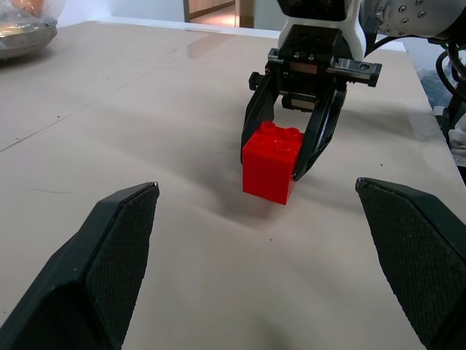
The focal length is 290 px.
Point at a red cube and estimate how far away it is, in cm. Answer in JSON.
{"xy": [271, 152], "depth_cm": 17.2}
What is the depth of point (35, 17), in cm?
47.0
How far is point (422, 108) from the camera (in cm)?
35.6
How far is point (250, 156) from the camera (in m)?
0.176
